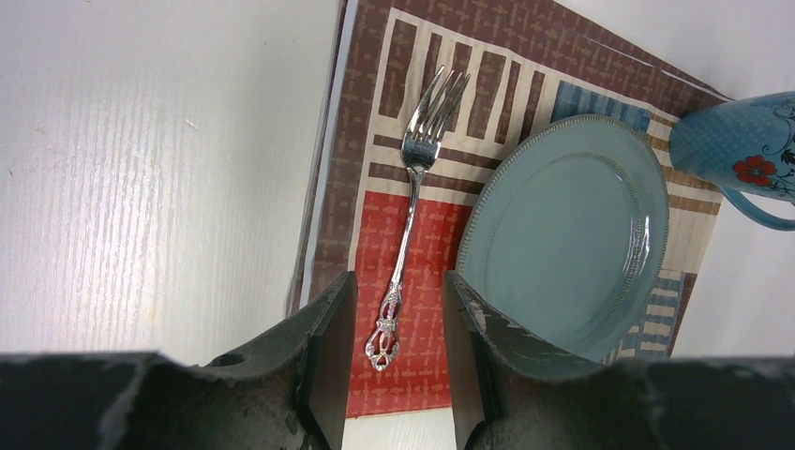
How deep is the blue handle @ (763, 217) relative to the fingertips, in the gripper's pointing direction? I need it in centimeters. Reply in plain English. The gripper's remaining advance to be level with the blue handle @ (763, 217) is 14.8 centimeters.
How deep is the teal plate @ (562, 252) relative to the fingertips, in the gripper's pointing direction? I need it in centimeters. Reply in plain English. The gripper's remaining advance to be level with the teal plate @ (562, 252) is 11.1 centimeters.
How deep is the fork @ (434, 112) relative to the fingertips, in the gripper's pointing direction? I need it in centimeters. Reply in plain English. The gripper's remaining advance to be level with the fork @ (434, 112) is 14.0 centimeters.
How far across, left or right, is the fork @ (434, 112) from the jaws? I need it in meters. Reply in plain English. For the fingers to line up with the fork @ (434, 112), the hand should shift 0.022 meters to the right.
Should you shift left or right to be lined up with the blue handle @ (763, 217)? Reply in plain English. The lateral correction needed for the blue handle @ (763, 217) is to the right.
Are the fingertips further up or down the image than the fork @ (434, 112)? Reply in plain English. The fingertips are further down in the image.
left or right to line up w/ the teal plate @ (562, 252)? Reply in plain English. Horizontally, the teal plate @ (562, 252) is offset from the gripper to the right.
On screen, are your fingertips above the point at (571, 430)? Yes.
